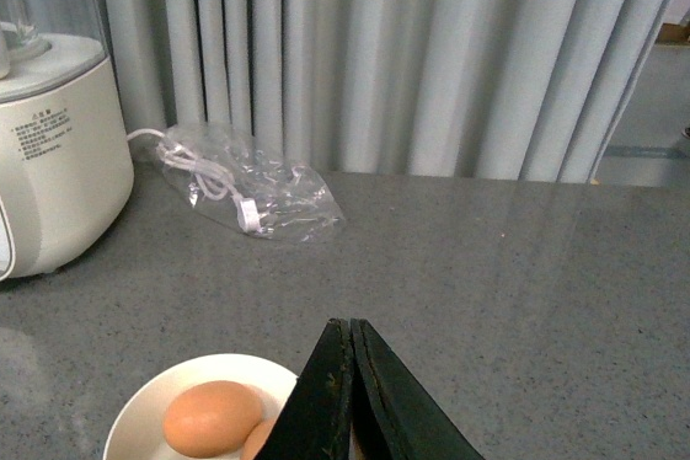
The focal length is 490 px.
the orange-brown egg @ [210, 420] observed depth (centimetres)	27.5
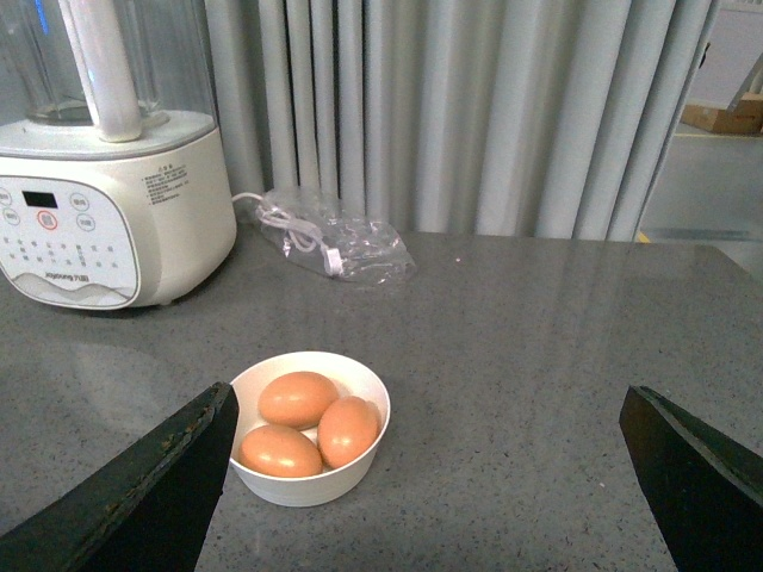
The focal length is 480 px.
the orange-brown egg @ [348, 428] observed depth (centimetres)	31.1
